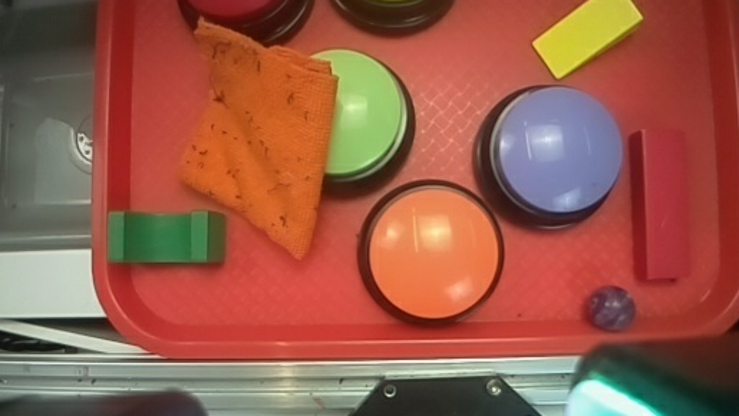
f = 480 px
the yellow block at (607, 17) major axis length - 6 cm
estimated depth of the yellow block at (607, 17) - 28 cm
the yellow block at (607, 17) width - 3 cm
